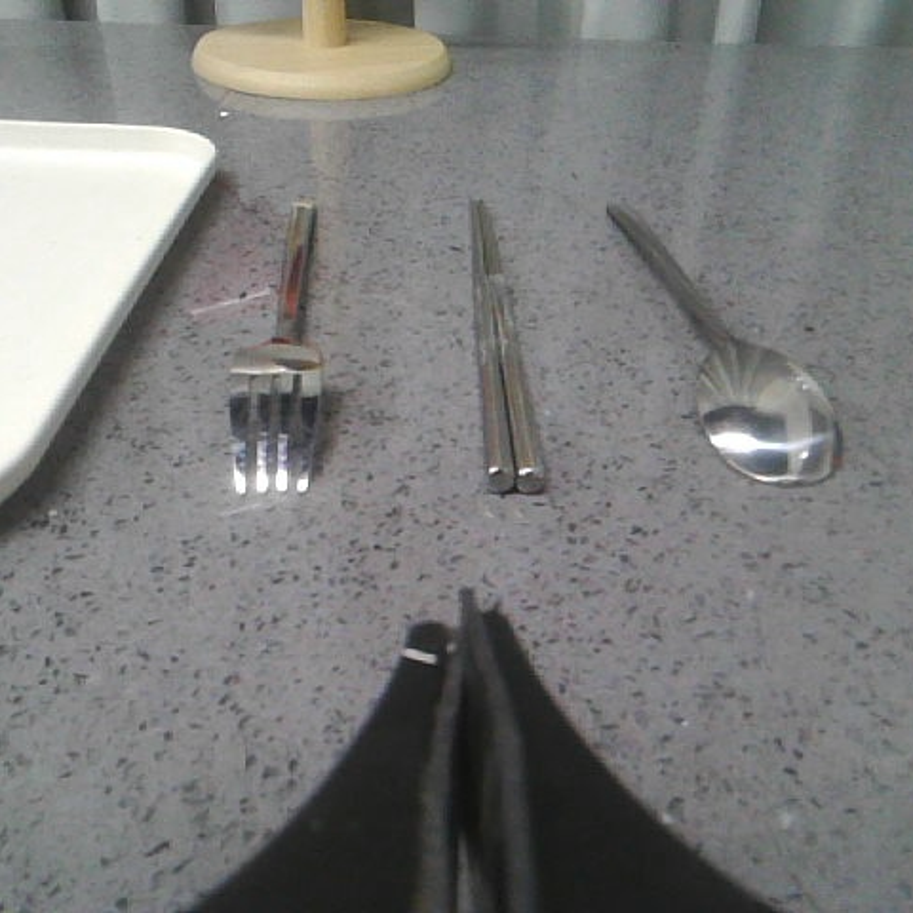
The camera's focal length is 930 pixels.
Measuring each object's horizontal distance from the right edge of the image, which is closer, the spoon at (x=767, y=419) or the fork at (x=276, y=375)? The spoon.
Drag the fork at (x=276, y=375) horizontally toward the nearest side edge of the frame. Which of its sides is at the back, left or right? Right.
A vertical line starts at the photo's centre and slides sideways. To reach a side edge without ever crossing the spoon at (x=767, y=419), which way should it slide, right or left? Left.
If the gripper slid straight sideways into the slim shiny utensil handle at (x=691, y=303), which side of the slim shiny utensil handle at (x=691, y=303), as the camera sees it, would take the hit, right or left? Left.
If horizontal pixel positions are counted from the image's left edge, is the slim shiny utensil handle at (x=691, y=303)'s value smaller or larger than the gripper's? Larger.
